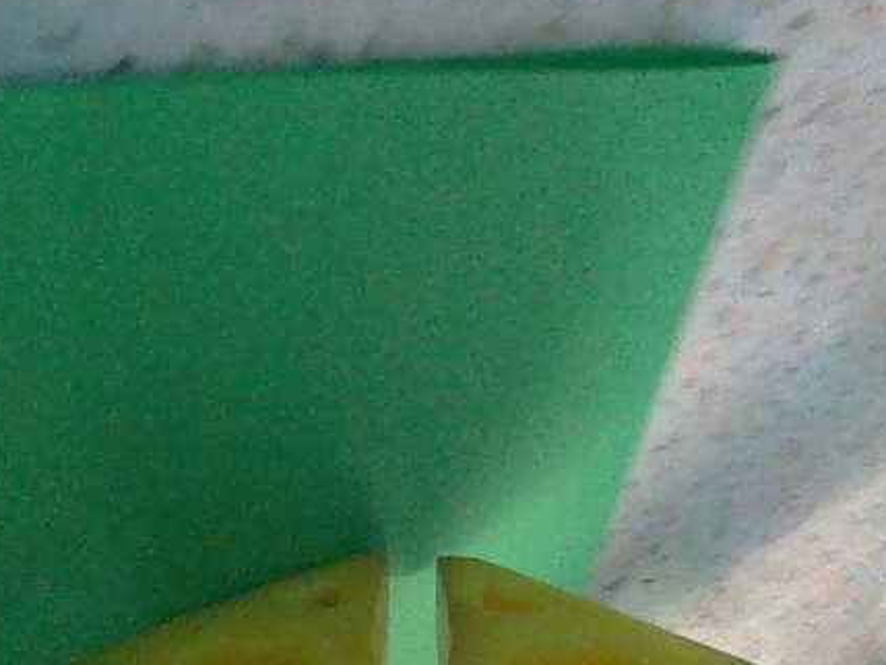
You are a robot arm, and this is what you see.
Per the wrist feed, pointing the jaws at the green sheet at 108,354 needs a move up.
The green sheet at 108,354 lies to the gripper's left.
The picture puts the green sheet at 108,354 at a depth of 58 mm.
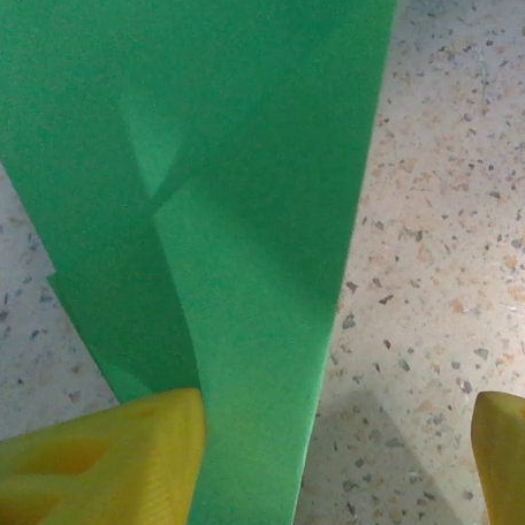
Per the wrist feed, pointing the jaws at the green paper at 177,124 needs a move up.
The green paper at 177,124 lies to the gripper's left.
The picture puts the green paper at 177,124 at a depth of 141 mm.
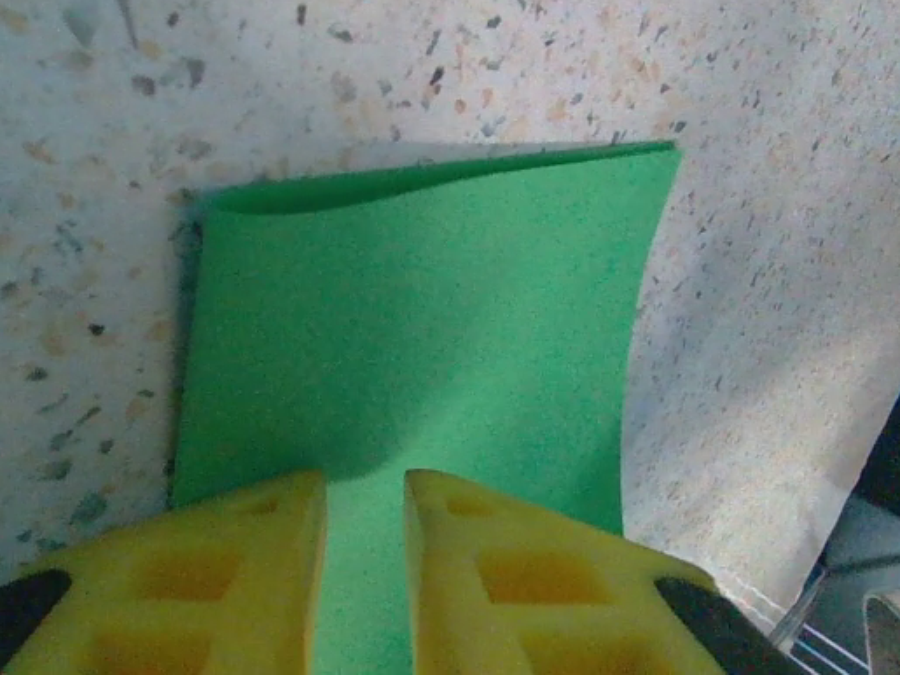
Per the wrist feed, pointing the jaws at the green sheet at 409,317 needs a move up.
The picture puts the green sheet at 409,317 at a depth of 90 mm.
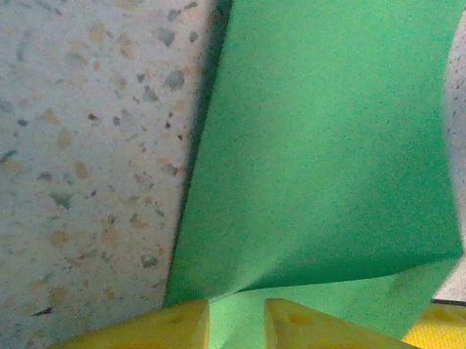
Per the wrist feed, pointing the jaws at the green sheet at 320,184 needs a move up.
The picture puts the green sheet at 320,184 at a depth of 105 mm.
